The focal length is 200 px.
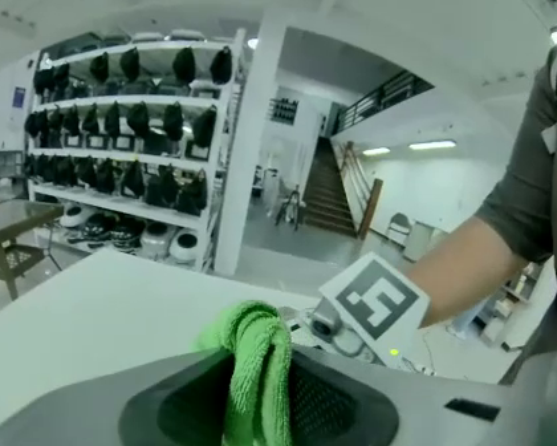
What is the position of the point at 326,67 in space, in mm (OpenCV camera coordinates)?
(1426, -4283, 4889)

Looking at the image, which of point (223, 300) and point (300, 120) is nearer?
point (223, 300)

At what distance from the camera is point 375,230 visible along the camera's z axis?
5118 millimetres

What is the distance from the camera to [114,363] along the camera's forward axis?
0.175 m

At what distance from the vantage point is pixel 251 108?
1682 mm

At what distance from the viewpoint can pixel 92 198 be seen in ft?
4.063

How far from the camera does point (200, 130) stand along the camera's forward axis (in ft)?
3.837

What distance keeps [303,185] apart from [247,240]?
1.663 meters

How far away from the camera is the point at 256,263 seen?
2.261 meters

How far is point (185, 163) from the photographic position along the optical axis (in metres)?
1.263

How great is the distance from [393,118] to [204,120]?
425.6 centimetres

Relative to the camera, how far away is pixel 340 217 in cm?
442.4

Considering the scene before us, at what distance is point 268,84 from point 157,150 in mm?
1145

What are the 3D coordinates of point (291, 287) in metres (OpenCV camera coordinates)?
(0.144, 0.679, 2.064)

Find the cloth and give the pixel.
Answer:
(261, 372)

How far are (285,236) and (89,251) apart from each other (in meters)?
2.652

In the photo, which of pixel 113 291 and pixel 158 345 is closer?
pixel 158 345

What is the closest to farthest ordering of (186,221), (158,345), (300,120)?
(158,345), (186,221), (300,120)
